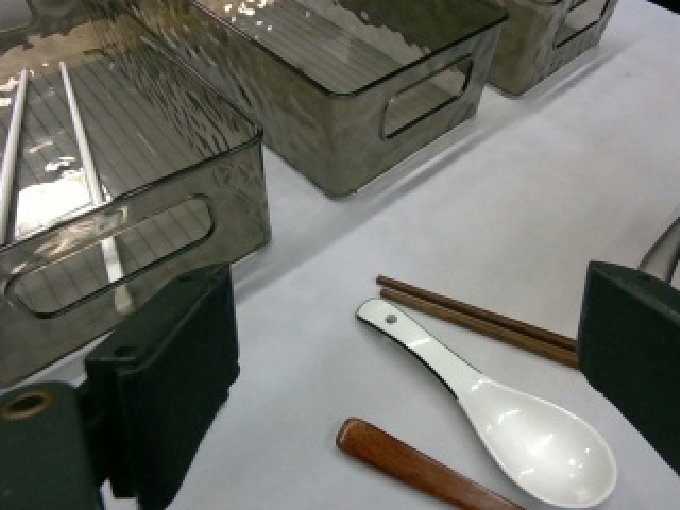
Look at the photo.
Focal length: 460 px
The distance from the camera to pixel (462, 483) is 18.9 centimeters.
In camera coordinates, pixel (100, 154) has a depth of 31.0 centimeters.
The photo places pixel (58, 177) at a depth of 29.6 centimeters.
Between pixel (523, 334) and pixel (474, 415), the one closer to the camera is pixel (474, 415).
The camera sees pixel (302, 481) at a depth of 19.4 centimeters.
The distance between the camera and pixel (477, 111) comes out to 35.3 centimeters.
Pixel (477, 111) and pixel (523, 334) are 19.4 centimeters apart.
